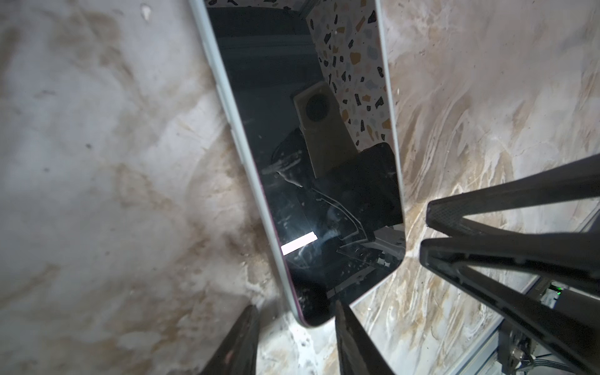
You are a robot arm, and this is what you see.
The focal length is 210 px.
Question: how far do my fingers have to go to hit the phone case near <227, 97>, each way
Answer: 23 mm to the left, 84 mm up, 20 mm forward

